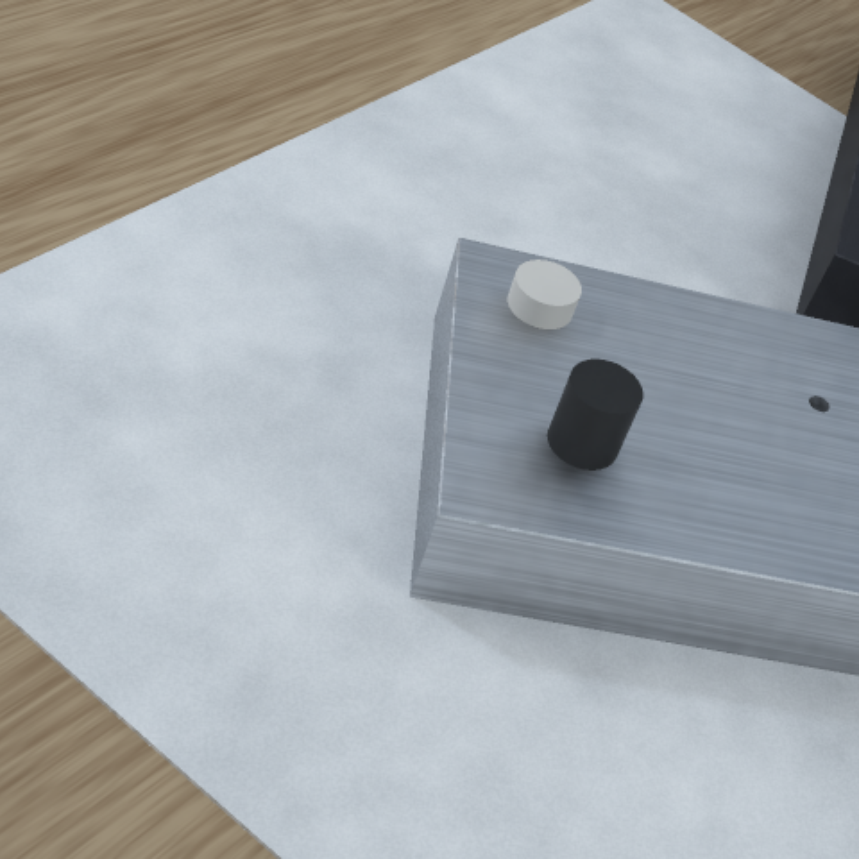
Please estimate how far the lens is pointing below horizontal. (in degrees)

44 degrees

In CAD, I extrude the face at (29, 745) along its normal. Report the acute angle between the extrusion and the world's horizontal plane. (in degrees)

90 degrees

